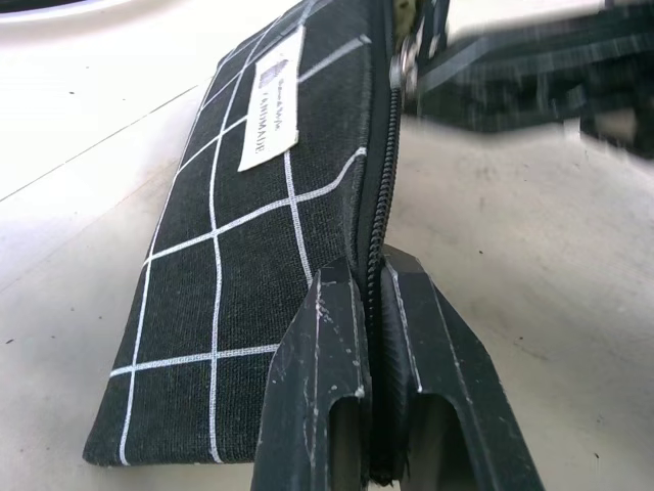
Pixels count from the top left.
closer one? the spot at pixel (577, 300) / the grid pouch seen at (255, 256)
The grid pouch seen at (255, 256)
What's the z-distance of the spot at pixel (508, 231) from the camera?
0.219 m
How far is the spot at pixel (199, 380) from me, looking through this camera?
0.113 m
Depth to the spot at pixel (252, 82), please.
0.166 m
